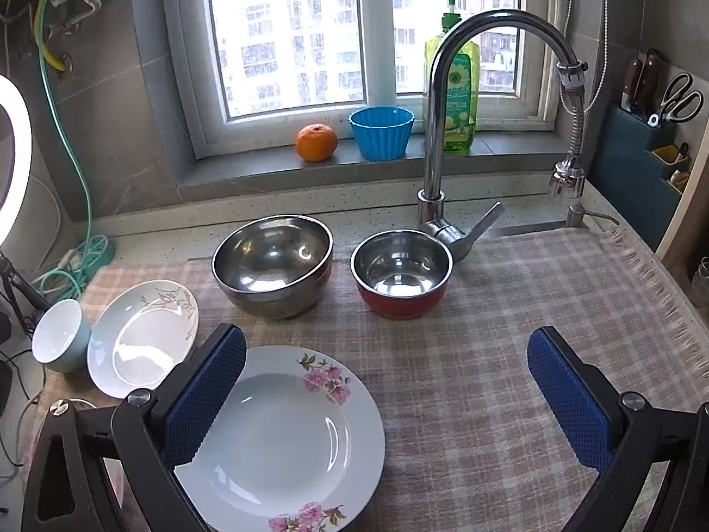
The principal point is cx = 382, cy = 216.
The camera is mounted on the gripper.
Estimate where the blue cup is relative to the camera in 3D, returning x, y, z in centimetres with axes x forward, y left, z up.
=> (51.7, 0.5, 15.7)
Give the position of the tap in the camera frame (x forward, y left, z up), in centimetres.
=> (39.0, -24.1, 6.8)
